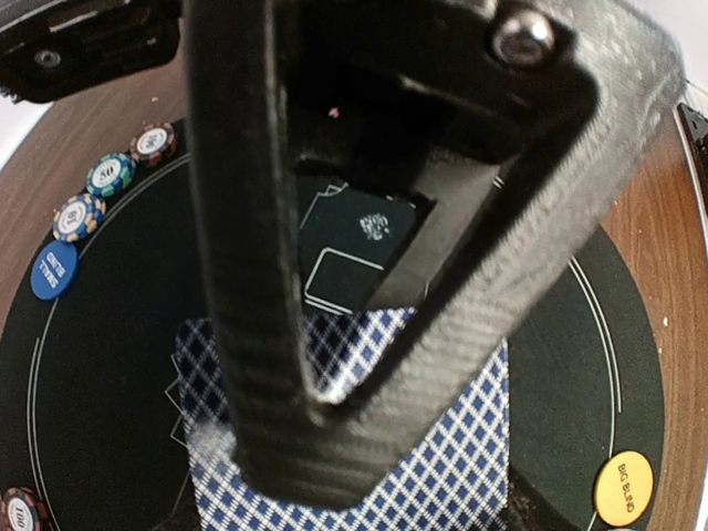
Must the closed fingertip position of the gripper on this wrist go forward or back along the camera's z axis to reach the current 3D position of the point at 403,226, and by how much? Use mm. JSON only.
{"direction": "forward", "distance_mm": 141}

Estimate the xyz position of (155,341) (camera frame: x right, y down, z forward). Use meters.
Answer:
(-0.125, 0.039, 0.197)

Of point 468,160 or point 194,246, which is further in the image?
point 194,246

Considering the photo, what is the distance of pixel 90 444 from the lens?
0.168 m

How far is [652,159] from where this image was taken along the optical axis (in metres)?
0.285

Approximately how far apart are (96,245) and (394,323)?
0.823 feet

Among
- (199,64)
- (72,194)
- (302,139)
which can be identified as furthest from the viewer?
(72,194)

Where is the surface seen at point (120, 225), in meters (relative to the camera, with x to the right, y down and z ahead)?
(-0.176, -0.037, 0.228)

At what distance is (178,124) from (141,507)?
0.924 ft

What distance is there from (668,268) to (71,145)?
54.1cm

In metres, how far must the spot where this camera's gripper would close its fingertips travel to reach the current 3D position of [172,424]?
0.142

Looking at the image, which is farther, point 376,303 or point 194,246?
point 194,246

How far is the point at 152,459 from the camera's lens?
0.170m

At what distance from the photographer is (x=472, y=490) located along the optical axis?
0.206ft

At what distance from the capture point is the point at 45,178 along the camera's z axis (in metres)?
0.248

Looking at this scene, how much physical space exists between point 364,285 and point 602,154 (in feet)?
0.610

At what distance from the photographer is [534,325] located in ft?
0.691

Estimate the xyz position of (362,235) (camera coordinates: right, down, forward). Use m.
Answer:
(-0.001, -0.026, 0.231)

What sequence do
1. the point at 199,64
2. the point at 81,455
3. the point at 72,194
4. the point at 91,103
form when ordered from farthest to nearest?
the point at 91,103
the point at 72,194
the point at 81,455
the point at 199,64

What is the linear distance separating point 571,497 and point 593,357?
0.088m

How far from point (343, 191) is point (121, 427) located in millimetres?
206

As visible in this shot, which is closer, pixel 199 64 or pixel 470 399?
pixel 199 64

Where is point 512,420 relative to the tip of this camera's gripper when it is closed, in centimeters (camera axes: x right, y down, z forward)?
(8.3, 2.8, 9.5)

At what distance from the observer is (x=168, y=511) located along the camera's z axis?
15.8 cm

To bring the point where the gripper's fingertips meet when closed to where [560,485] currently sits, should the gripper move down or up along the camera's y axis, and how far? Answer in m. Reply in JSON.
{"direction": "down", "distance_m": 0.068}

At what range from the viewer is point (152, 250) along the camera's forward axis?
8.69 inches

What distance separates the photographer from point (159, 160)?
249 mm
